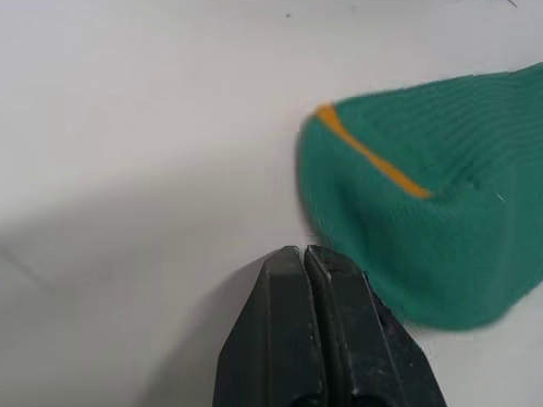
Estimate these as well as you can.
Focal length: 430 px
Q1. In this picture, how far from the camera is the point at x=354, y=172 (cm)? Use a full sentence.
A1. Looking through the camera, the point at x=354, y=172 is about 10.8 centimeters away.

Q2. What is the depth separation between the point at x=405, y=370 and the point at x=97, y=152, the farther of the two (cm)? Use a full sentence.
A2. The front-to-back separation from the point at x=405, y=370 back to the point at x=97, y=152 is 3.8 centimeters.

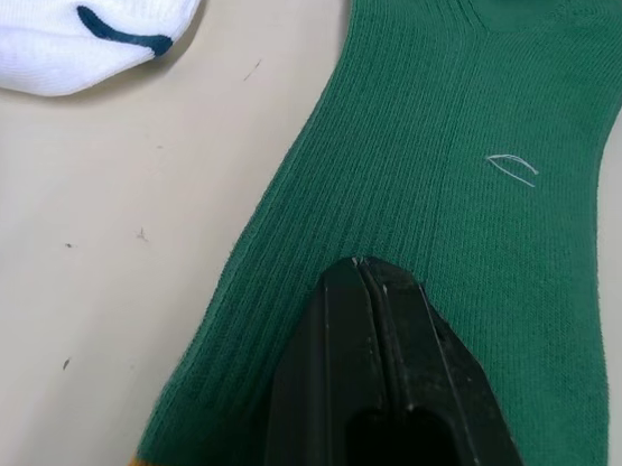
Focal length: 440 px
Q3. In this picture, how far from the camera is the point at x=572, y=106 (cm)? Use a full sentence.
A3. Looking through the camera, the point at x=572, y=106 is about 12.9 centimeters away.

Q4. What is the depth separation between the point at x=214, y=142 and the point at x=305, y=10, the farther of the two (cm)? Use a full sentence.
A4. The front-to-back separation from the point at x=214, y=142 back to the point at x=305, y=10 is 3.1 centimeters.

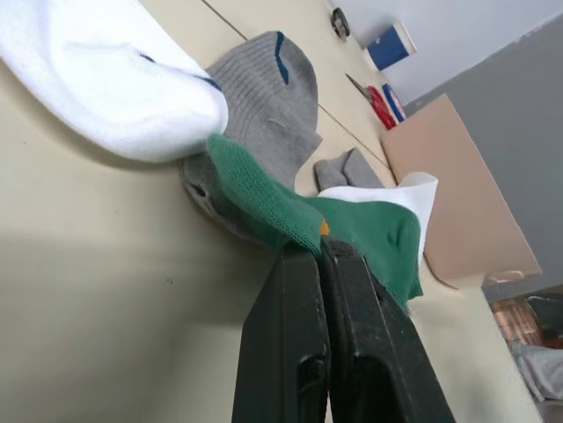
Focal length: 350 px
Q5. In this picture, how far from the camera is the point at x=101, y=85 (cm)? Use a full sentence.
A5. Looking through the camera, the point at x=101, y=85 is about 11.6 centimeters away.

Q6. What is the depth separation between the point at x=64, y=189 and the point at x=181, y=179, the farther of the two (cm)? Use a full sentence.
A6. The front-to-back separation from the point at x=64, y=189 back to the point at x=181, y=179 is 4.0 centimeters.

